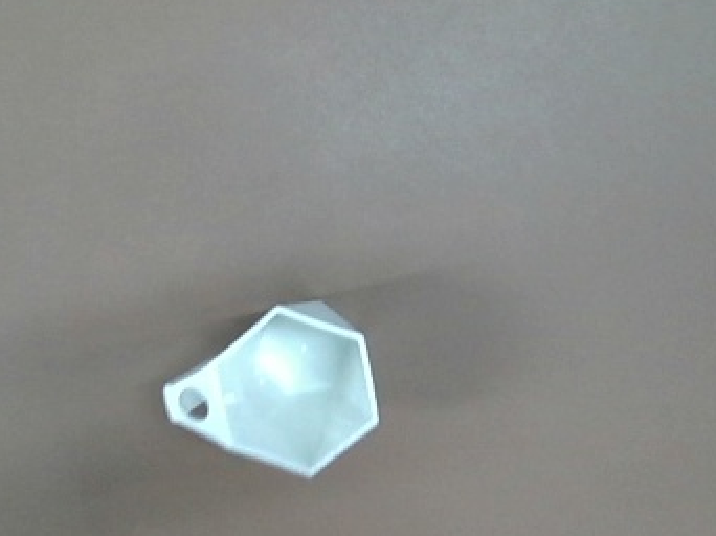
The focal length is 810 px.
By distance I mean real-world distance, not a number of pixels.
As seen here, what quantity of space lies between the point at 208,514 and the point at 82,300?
0.513 ft

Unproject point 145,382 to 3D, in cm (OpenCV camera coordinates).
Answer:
(-13.2, 7.1, 49.5)

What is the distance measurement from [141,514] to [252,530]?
0.237 ft

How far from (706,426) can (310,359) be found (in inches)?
9.86

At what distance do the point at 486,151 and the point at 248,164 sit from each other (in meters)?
0.139

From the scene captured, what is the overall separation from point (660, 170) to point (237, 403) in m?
0.279

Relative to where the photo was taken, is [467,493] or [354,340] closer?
[354,340]

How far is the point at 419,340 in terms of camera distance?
495mm

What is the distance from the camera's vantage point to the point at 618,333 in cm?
49.6

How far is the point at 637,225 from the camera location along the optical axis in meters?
0.489

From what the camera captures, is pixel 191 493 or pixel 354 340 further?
pixel 191 493

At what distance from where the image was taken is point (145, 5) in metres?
0.471

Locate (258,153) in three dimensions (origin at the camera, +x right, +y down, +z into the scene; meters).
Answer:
(-0.059, -0.066, 0.481)

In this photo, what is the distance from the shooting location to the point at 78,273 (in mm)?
487

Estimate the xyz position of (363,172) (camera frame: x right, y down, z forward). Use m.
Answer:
(0.003, -0.055, 0.483)

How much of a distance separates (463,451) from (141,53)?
306 millimetres

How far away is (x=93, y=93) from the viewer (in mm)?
476

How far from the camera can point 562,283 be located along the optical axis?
1.614 ft

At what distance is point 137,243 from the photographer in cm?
48.6

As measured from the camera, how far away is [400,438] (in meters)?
0.501

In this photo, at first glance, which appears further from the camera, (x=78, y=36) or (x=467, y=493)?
(x=467, y=493)
